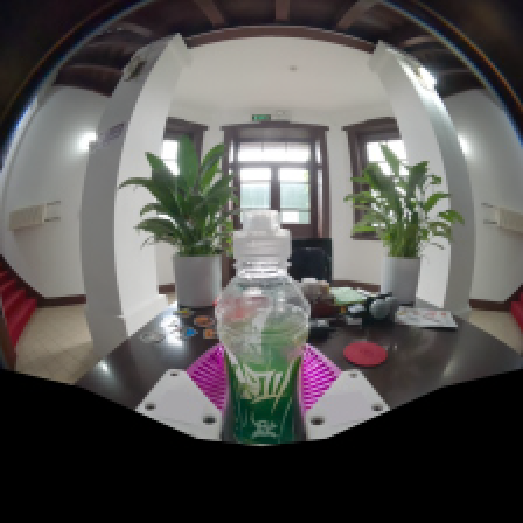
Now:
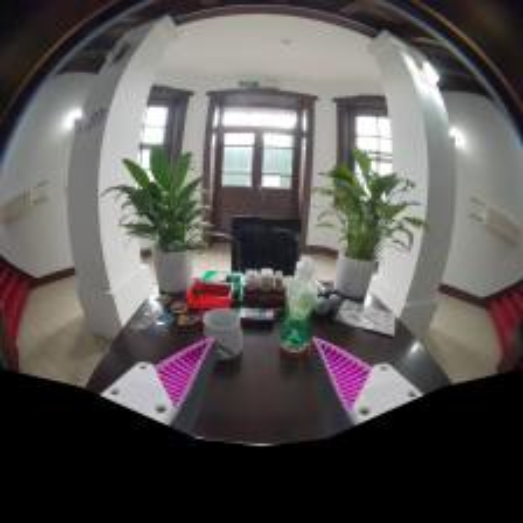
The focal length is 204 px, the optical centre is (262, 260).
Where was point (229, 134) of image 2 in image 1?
[246, 170]
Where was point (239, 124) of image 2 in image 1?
[254, 160]
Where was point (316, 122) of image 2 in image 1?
[329, 153]
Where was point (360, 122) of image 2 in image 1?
[371, 148]
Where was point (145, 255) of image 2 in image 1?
[164, 290]
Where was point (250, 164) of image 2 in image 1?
[268, 200]
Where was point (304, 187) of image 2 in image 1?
[323, 221]
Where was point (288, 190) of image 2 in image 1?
[307, 225]
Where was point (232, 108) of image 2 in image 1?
[246, 143]
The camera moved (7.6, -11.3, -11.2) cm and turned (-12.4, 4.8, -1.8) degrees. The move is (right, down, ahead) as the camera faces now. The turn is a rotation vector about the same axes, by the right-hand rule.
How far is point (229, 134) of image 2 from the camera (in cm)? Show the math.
Same point in image 1: (246, 170)
Lens distortion: too large to triangulate
Depth by eye ≈ 326.0 cm
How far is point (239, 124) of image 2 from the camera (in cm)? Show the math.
Same point in image 1: (254, 160)
Lens distortion: too large to triangulate
Depth by eye ≈ 319.7 cm
